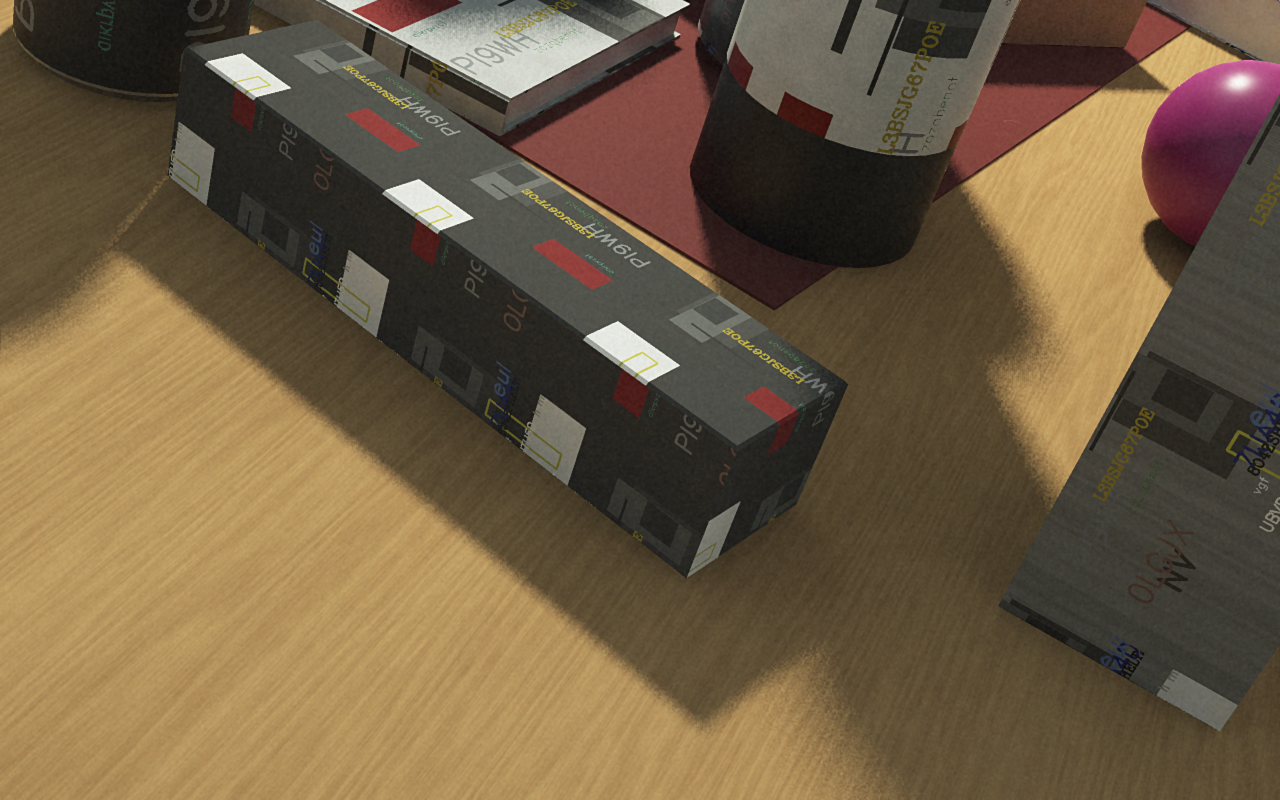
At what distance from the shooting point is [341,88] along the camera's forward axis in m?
0.45

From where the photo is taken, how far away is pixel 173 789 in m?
0.31

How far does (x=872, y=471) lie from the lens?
1.460ft

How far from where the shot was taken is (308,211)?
0.43 m

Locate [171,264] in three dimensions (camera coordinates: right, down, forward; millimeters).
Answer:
(-118, -34, 433)

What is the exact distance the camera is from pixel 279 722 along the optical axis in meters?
0.33

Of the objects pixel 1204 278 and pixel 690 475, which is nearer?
pixel 1204 278

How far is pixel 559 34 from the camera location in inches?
22.30

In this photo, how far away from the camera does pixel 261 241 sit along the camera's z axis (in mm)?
447

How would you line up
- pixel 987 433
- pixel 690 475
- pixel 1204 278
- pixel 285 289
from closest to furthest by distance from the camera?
pixel 1204 278 → pixel 690 475 → pixel 285 289 → pixel 987 433

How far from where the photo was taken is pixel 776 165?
50.7 centimetres

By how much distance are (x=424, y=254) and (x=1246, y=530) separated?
0.20 metres

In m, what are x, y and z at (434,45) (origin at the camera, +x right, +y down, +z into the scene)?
(-0.064, -0.110, 0.536)

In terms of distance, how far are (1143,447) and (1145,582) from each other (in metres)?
0.03

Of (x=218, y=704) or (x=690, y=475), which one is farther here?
(x=690, y=475)

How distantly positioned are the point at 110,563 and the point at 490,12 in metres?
0.28

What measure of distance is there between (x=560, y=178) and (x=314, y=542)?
0.18 m
